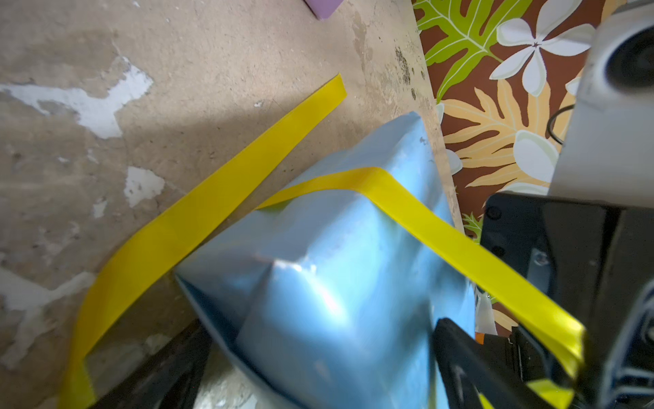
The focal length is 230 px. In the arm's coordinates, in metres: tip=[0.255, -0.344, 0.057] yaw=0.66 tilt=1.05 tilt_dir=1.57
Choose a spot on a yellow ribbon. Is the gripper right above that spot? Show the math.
Yellow ribbon: at (164, 242)
Going straight down, the gripper lands at: (325, 332)
Error right in the picture ≈ -0.053 m
Error up in the picture ≈ 0.034 m
Picture right, in the arm's axes = (cos(yaw), sin(yaw)) = (cos(0.66), sin(0.66)) = (0.790, 0.613)
Picture up, in the arm's axes = (-sin(yaw), cos(yaw)) = (-0.613, 0.790)
Move = error right * picture right + error up * picture up = -0.053 * (0.790, 0.613) + 0.034 * (-0.613, 0.790) = (-0.063, -0.006) m
New position = tip + move = (0.255, -0.344) + (-0.063, -0.006) = (0.192, -0.350) m
Length of the move = sqrt((-0.063)^2 + (-0.006)^2) = 0.063 m
Lined up (within 0.02 m)? 0.063 >= 0.02, so no
